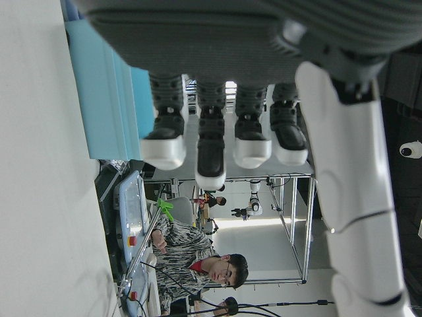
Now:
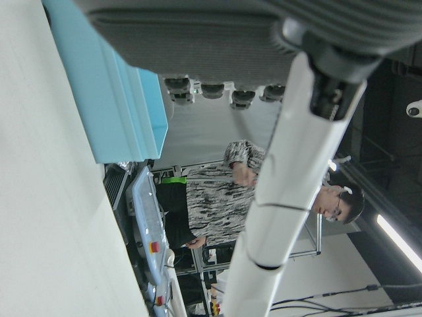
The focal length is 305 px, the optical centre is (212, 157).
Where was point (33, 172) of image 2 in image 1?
[37, 154]
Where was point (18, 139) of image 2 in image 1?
[29, 129]
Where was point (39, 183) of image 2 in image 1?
[40, 164]
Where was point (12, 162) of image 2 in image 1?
[22, 144]
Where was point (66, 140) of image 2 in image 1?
[67, 136]
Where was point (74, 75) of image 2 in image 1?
[81, 86]
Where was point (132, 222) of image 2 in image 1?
[116, 216]
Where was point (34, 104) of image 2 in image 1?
[46, 105]
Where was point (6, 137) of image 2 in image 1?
[21, 126]
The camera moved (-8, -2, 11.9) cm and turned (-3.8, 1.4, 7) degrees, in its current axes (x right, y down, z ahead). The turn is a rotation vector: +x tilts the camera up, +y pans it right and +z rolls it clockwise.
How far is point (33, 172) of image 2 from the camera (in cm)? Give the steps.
Same point in image 1: (37, 154)
Lens distortion: small
Without the rotation = (37, 154) rotated by (3.8, -1.4, -7) degrees = (27, 156)
Shift in y = 156 - 172 = -16 px
Pixels from centre = 156 - 157 = -1 px
Depth = (focal length * move down - pixels from centre * move ahead) / shift = (305 * (-2) - (-1) * 11.9) / (-16) = (-610 - (-11.9)) / (-16) = -598.1 / (-16) = 37.4 cm
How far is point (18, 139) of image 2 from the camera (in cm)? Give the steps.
Same point in image 1: (29, 129)
Lens distortion: small
Without the rotation = (29, 129) rotated by (3.8, -1.4, -7) degrees = (14, 131)
Shift in y = 131 - 139 = -8 px, too small to triangulate
Depth ~ 36.2 cm
